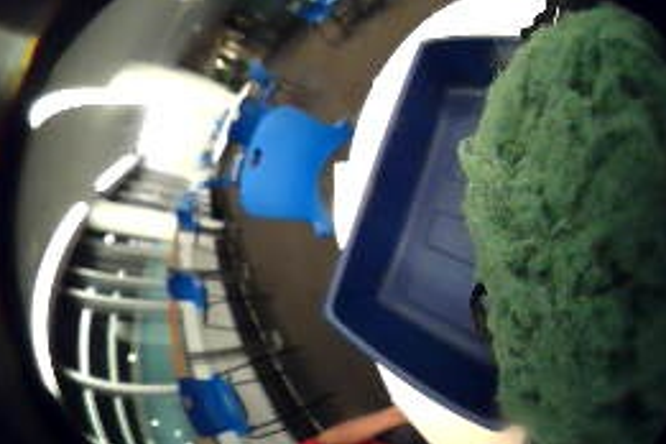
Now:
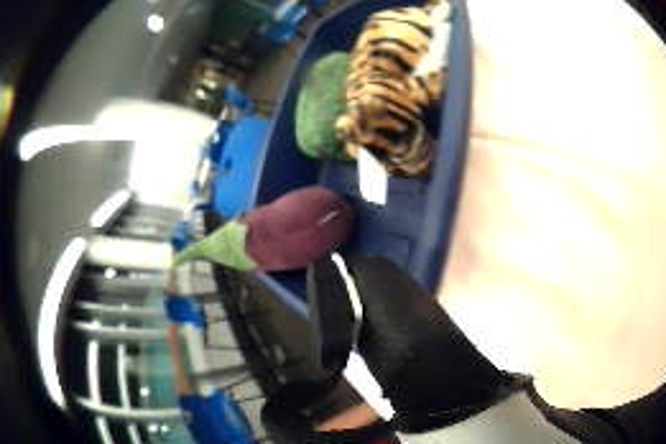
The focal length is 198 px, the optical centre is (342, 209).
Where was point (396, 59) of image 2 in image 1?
moved
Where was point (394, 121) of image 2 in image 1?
moved
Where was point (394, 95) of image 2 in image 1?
moved
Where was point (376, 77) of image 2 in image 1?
moved
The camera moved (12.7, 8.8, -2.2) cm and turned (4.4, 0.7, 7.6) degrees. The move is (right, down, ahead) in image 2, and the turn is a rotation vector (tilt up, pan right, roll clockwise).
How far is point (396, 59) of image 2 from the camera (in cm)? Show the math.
Same point in image 1: it moved, so can't triangulate
Depth ≈ 13.6 cm
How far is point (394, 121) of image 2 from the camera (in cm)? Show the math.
Same point in image 1: it moved, so can't triangulate
Depth ≈ 14.1 cm
